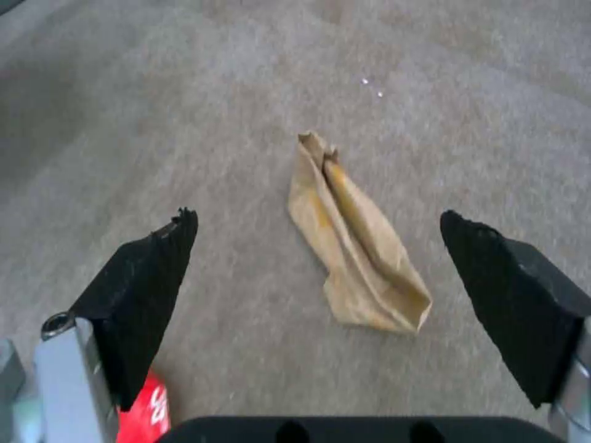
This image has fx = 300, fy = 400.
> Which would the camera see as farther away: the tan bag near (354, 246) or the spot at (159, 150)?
the spot at (159, 150)
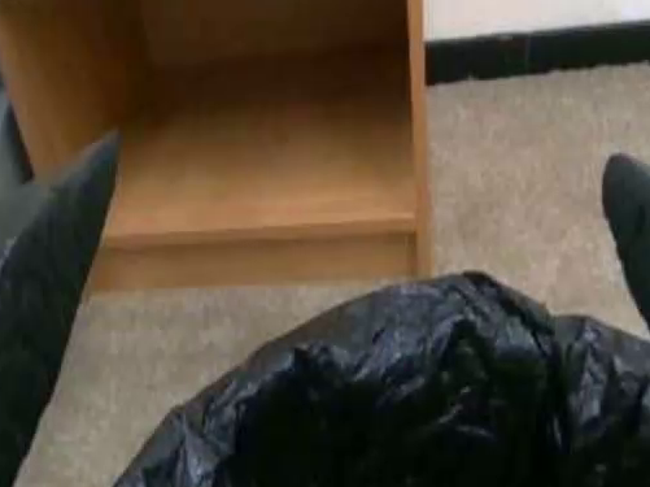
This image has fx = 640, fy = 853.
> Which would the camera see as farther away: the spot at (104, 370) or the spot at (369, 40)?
the spot at (369, 40)
